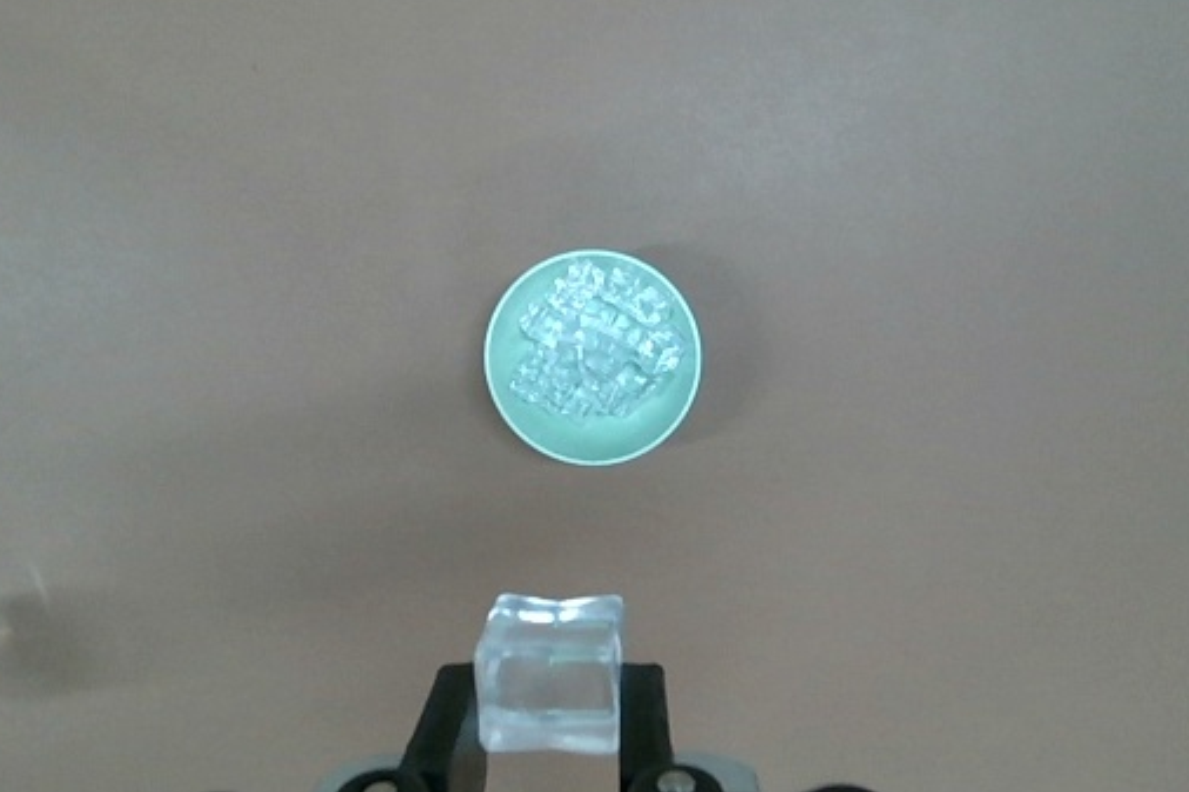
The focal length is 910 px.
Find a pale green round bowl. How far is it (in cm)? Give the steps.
Position in the image: (590, 360)
Edge pixels: (485, 358), (701, 358)
Size in the image = 701 − 485 = 216 px
Physical size ≈ 13.5 cm
Distance = focal length × physical size / size in the image = 910 × 13.5 / 216 = 56.9 cm
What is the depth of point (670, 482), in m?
0.626
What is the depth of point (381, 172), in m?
0.604
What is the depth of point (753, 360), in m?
0.610
